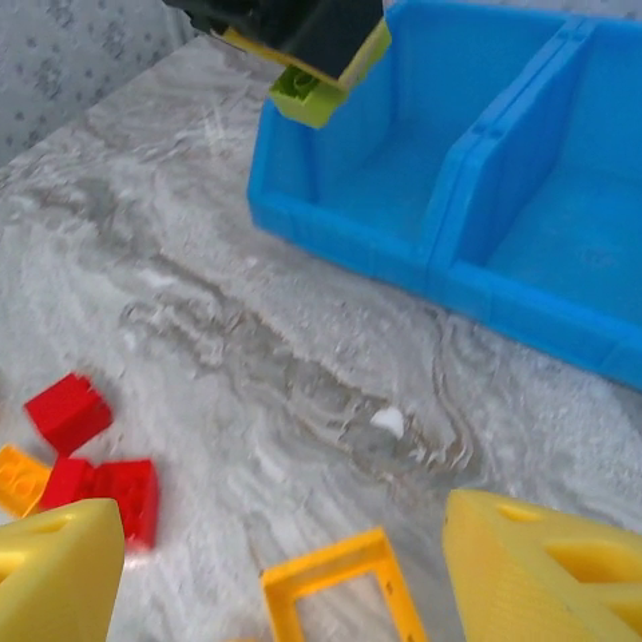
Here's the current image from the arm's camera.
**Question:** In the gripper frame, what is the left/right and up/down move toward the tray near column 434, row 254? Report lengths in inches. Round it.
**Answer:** Right by 4in, then down by 1in

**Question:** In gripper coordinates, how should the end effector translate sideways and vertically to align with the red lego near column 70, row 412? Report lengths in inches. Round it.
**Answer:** Left by 5in, then down by 5in

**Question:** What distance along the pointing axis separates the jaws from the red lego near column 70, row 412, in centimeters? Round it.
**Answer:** Approximately 20cm

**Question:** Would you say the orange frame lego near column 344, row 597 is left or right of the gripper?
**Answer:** Right

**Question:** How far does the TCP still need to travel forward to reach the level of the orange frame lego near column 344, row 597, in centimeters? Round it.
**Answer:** Approximately 11cm

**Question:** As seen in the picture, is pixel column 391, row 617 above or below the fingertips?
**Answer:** Below

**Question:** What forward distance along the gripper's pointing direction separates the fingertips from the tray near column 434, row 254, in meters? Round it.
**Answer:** Approximately 0.24m

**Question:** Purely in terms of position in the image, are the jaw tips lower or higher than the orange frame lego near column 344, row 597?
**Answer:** Higher

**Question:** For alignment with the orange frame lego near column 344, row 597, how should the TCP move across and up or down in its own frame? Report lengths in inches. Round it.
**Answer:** Right by 1in, then down by 7in

